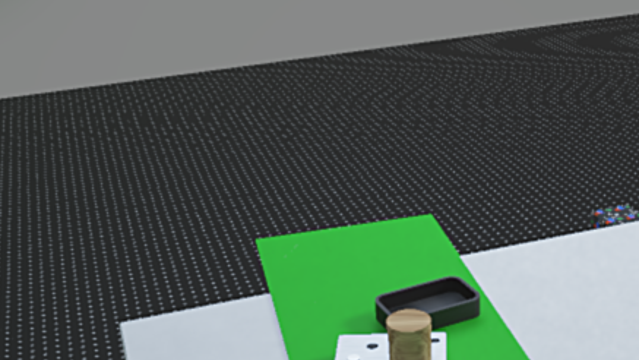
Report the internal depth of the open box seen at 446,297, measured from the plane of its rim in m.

0.018

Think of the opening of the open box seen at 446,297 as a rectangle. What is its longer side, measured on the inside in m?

0.096

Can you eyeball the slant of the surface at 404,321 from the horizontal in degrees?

0

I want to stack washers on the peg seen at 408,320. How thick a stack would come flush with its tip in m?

0.041

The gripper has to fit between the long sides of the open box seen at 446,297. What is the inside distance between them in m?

0.055

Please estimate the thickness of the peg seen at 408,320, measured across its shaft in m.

0.042

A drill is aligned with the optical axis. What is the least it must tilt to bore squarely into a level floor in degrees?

68

